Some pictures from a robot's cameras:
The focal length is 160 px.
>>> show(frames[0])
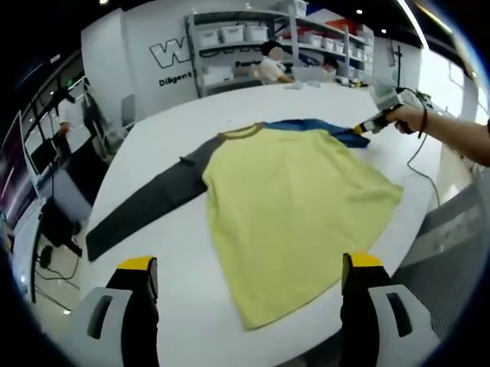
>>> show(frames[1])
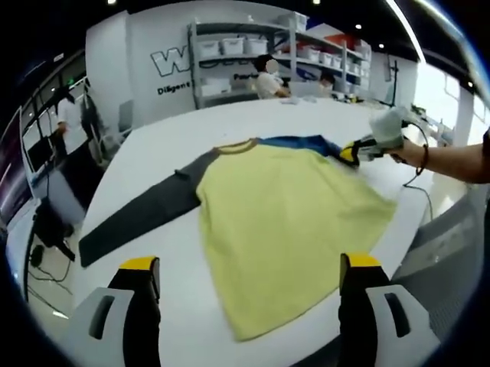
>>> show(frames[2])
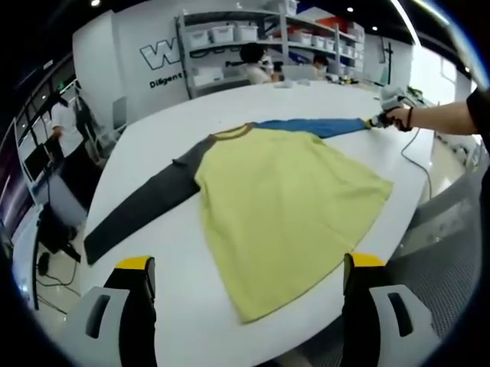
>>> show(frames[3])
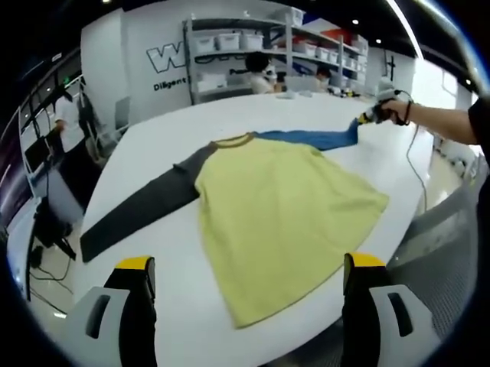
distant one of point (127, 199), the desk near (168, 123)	the desk near (168, 123)
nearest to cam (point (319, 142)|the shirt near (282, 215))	the shirt near (282, 215)
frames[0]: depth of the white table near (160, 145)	0.478 m
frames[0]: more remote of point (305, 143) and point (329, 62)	point (329, 62)
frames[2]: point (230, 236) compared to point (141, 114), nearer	point (230, 236)
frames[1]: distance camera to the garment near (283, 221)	0.252 m
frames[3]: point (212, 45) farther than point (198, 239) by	1.263 m
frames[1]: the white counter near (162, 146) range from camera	0.539 m
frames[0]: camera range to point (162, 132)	0.570 m
